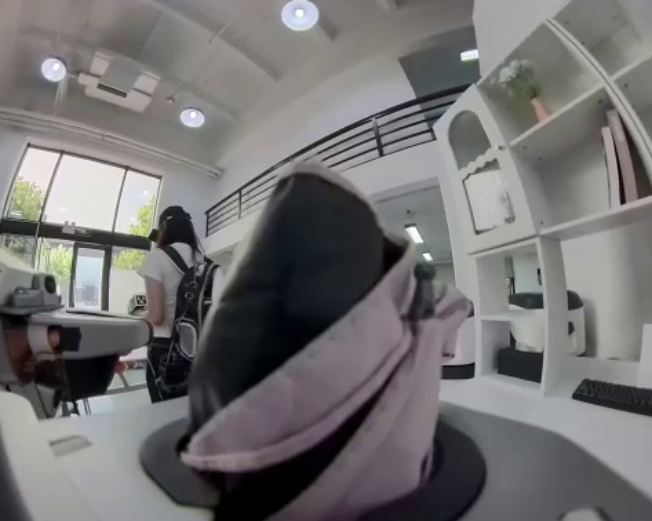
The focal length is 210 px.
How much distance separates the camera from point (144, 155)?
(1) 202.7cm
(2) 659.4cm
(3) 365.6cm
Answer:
(3)
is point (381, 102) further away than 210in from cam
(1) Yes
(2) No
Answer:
(2)
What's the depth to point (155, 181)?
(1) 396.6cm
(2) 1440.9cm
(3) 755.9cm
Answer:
(1)
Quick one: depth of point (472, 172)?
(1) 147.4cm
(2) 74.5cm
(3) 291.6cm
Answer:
(2)
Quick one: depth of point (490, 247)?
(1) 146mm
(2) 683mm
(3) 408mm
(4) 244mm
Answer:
(2)
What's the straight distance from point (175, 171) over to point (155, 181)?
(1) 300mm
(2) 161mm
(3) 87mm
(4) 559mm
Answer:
(4)
